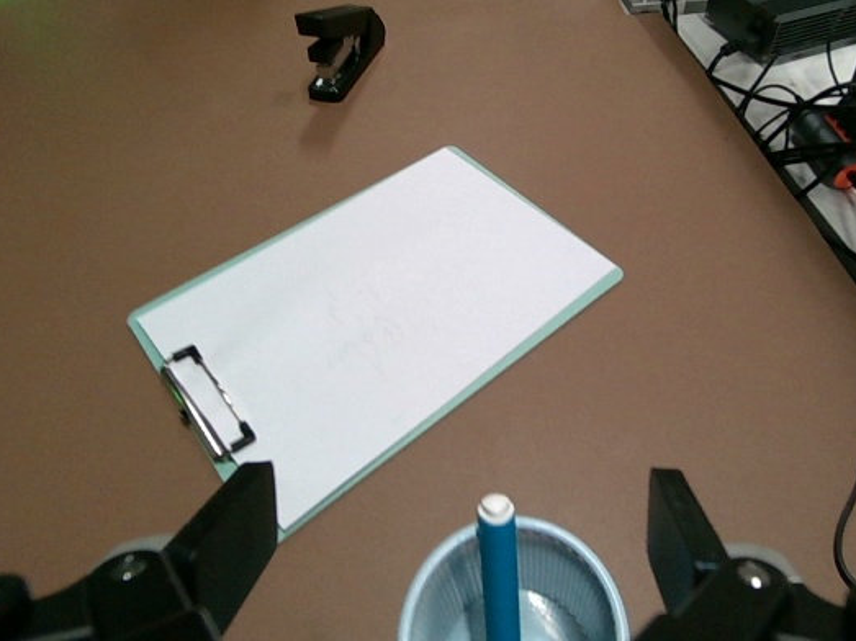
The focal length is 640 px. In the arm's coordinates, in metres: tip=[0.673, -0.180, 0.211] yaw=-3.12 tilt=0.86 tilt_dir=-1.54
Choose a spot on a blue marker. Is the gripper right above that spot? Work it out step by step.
Blue marker: pixel (498, 571)
Going straight down, the gripper lands at: (487, 610)
Offset right in the image ≈ 0.005 m
Offset up in the image ≈ 0.011 m
Image right, in the arm's axes = (cos(yaw), sin(yaw)) = (cos(-3.12), sin(-3.12)) = (-1.000, -0.022)
Image up, in the arm's axes = (-sin(yaw), cos(yaw)) = (0.022, -1.000)
Move = offset right * image right + offset up * image up = 0.005 * (-1.000, -0.022) + 0.011 * (0.022, -1.000) = (-0.005, -0.011) m
Target = tip + move = (0.673, -0.180) + (-0.005, -0.011) = (0.668, -0.191) m
Distance to move = sqrt((-0.005)^2 + (-0.011)^2) = 0.012 m
Lined up (within 0.02 m)? 0.012 < 0.02, so yes
